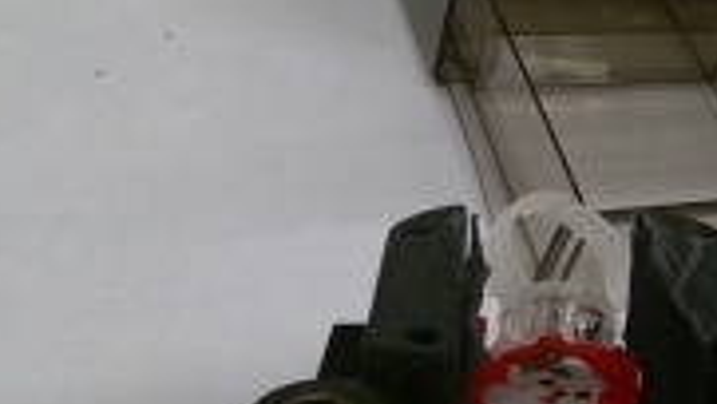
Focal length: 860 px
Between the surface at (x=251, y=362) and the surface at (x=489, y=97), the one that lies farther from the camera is the surface at (x=489, y=97).
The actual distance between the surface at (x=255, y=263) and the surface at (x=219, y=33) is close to 7.6 centimeters.
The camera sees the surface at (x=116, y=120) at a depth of 21.0 centimeters.
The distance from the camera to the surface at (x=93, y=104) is 21.2 centimeters.
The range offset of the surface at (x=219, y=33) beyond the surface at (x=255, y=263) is 4.9 centimeters.
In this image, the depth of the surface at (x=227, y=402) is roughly 16.3 centimeters.
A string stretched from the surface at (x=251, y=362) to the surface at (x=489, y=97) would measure 8.5 centimeters.
